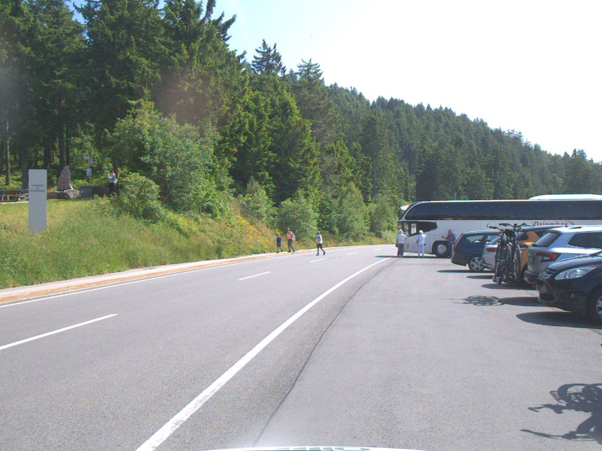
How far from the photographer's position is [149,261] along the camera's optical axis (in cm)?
2740

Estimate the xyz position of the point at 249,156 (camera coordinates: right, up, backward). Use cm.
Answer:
(-538, 688, -6310)

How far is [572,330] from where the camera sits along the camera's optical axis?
9.02 m

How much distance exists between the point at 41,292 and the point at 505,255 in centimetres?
1125

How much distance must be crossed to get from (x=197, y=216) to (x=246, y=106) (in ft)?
89.6

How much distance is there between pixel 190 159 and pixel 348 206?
138 feet

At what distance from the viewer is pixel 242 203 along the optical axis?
51.5m

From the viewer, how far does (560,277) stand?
10.1 metres

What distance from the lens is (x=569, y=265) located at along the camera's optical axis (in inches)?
396

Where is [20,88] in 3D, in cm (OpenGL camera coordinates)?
(-2401, 1122, -5146)

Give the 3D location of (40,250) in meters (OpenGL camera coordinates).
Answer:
(-8.90, -0.80, -20.56)

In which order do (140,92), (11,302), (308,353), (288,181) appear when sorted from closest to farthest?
(308,353) → (11,302) → (140,92) → (288,181)

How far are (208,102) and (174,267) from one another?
929 inches

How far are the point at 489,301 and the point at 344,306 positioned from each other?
3.14m

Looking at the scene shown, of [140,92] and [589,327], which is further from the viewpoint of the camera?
[140,92]

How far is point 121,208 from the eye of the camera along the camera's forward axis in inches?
1261

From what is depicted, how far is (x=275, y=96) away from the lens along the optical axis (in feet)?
238

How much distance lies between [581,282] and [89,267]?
17.9 metres

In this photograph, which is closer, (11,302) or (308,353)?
(308,353)

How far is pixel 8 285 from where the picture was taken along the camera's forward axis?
17.8 m

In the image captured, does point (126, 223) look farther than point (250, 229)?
No

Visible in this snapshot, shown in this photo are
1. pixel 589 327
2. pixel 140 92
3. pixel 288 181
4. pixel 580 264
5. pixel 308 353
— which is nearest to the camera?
pixel 308 353

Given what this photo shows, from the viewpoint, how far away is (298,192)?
63.3m
